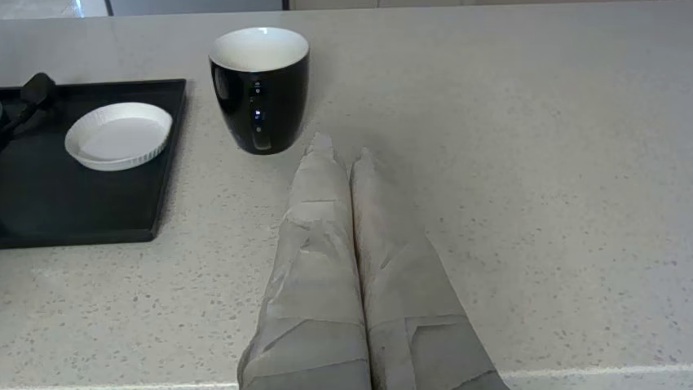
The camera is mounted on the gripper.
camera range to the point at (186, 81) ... 579mm
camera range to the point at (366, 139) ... 514mm
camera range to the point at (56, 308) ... 355mm
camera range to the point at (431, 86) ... 596mm
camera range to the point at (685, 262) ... 426mm
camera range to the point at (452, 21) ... 725mm
